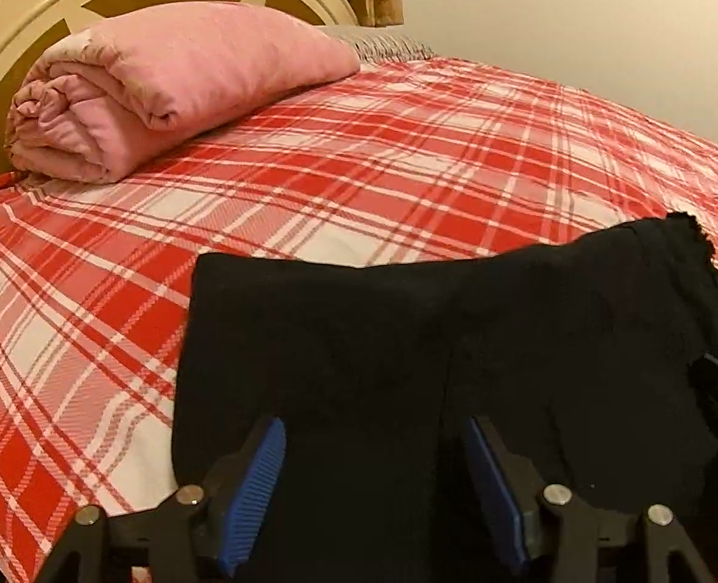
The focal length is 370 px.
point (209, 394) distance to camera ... 5 inches
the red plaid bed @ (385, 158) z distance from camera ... 14 inches
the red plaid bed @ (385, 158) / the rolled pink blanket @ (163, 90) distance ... 9 inches
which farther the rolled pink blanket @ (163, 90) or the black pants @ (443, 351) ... the rolled pink blanket
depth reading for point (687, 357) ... 5 inches
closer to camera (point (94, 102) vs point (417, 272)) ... point (417, 272)
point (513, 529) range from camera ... 2 inches
